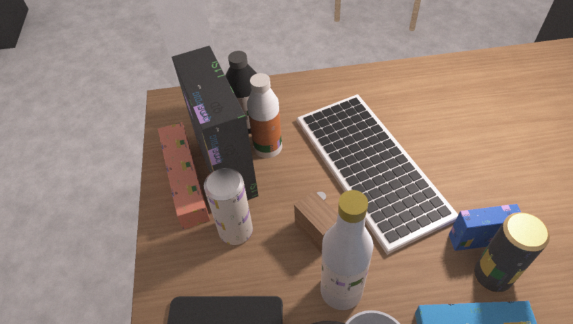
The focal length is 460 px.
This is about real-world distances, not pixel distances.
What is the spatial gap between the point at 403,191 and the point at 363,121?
15.8cm

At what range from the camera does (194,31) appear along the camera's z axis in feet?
6.110

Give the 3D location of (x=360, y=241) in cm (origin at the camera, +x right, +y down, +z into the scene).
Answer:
(8.2, 8.8, 51.4)

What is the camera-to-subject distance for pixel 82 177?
6.052ft

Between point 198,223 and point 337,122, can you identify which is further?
point 337,122

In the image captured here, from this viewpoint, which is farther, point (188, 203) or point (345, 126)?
point (345, 126)

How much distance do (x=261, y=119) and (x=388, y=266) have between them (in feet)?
0.968

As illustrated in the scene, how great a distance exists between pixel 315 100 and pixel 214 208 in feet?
1.155

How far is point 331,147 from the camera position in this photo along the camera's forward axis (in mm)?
795

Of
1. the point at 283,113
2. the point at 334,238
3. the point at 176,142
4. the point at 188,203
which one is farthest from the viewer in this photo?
the point at 283,113

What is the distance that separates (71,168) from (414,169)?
1548 mm

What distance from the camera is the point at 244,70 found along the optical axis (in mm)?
747

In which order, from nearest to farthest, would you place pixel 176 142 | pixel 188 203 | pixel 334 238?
pixel 334 238, pixel 188 203, pixel 176 142

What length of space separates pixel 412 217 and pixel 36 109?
76.26 inches

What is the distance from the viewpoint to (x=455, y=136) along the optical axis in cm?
82.0

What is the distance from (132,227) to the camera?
1.694m

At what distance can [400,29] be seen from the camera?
91.54 inches

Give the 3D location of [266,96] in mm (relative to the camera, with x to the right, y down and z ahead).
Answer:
(-30, -100, 708)

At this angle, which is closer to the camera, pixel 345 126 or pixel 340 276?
pixel 340 276

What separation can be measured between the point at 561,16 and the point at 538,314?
1.748 metres

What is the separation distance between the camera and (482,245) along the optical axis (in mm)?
683

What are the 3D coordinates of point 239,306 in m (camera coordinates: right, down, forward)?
(-0.065, 0.200, 0.642)

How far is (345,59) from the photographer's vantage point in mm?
2207
